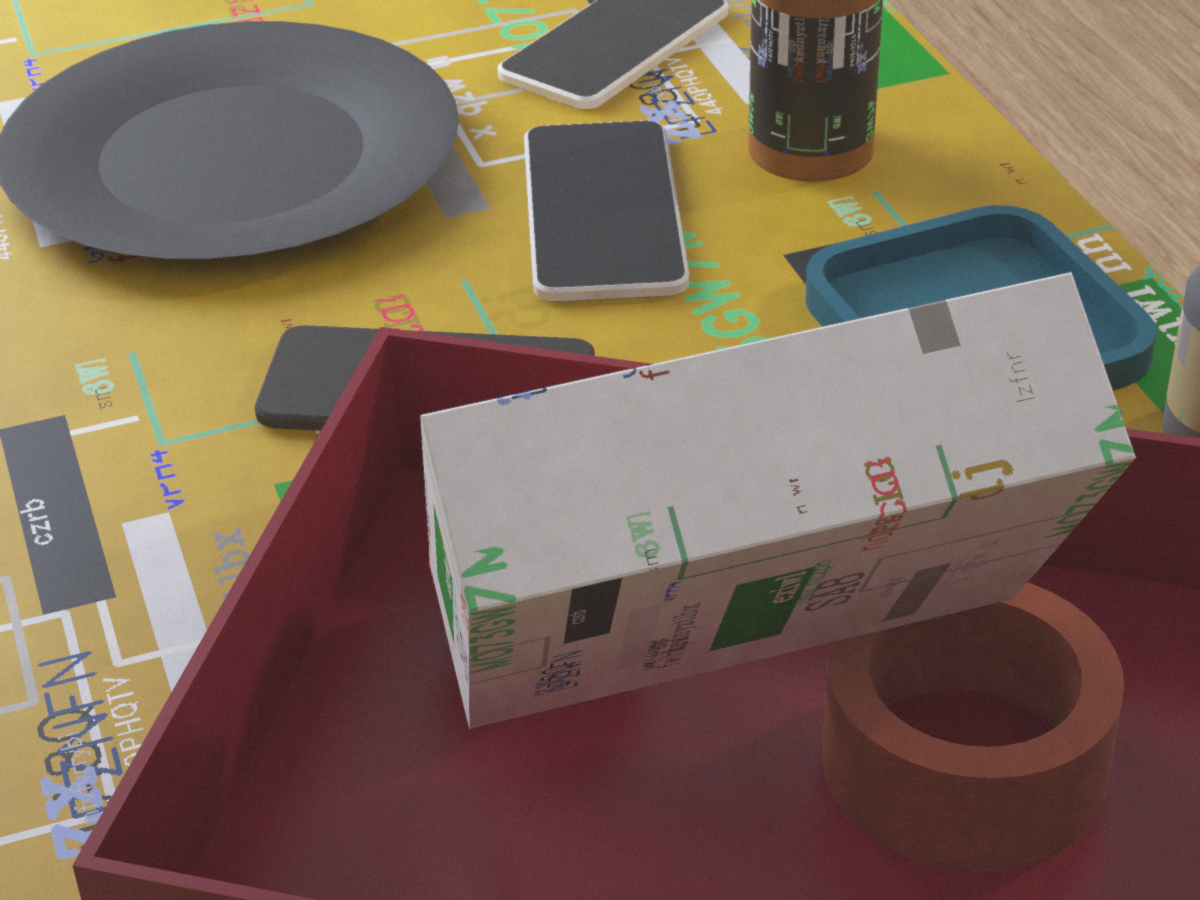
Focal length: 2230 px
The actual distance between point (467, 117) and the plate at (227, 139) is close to 5 inches.
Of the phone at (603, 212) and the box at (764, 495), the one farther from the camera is the phone.
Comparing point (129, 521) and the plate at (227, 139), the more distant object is the plate at (227, 139).
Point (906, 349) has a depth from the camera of 27 inches.
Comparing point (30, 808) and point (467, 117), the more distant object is point (467, 117).
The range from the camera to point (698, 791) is 32 inches.
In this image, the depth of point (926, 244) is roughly 43 inches.
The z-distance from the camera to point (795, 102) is 44 inches.
